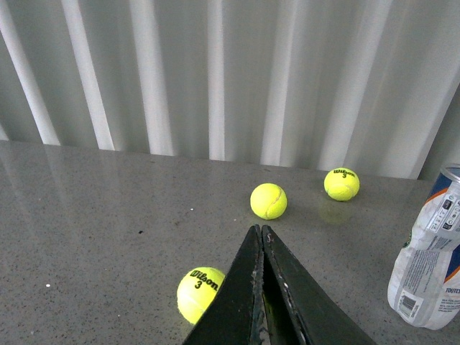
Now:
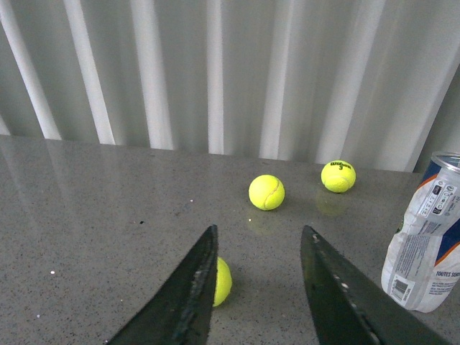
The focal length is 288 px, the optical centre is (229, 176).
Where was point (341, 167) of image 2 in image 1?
[345, 175]
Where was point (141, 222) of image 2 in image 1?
[140, 232]
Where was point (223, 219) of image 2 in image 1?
[224, 229]
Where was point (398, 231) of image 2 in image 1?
[406, 245]
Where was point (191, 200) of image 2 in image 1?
[191, 209]
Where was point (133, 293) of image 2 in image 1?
[130, 308]
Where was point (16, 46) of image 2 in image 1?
[14, 51]
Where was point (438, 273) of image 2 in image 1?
[447, 290]
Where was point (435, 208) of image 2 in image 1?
[445, 224]
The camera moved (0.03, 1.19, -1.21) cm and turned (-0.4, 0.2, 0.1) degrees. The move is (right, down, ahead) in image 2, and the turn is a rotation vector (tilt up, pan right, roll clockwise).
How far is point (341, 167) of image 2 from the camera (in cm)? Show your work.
In image 1: (345, 175)
Lens distortion: small
Corrected for the turn = (345, 175) rotated by (0.4, -0.2, -0.1) degrees = (344, 173)
Parallax in y = 173 - 167 = 6 px, too small to triangulate
Depth ≈ 59.1 cm
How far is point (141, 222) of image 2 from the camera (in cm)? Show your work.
In image 1: (140, 232)
Lens distortion: small
Corrected for the turn = (140, 232) rotated by (0.4, -0.2, -0.1) degrees = (139, 230)
Parallax in y = 230 - 222 = 8 px, too small to triangulate
Depth ≈ 50.7 cm
